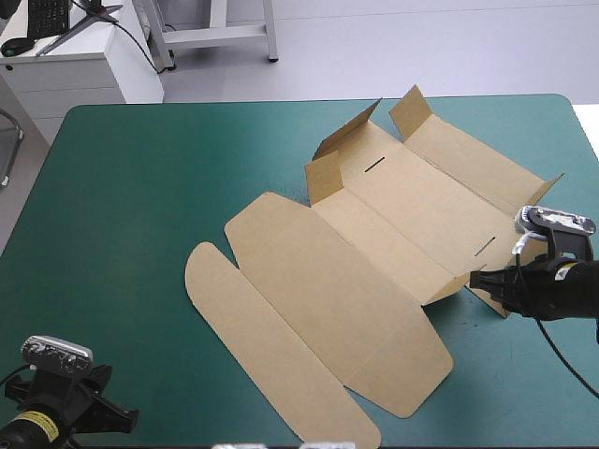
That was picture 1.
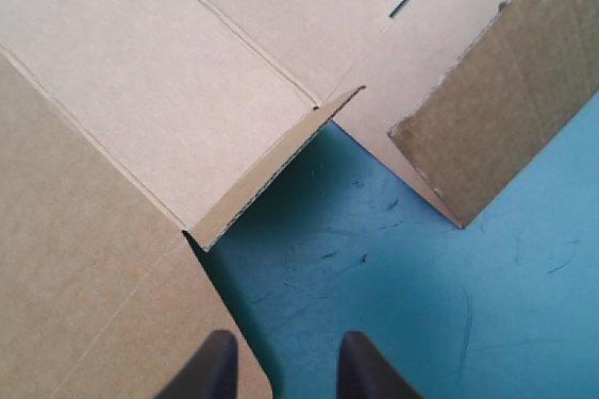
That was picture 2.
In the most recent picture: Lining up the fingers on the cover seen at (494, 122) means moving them 3.5 inches to the right and 1.4 inches up.
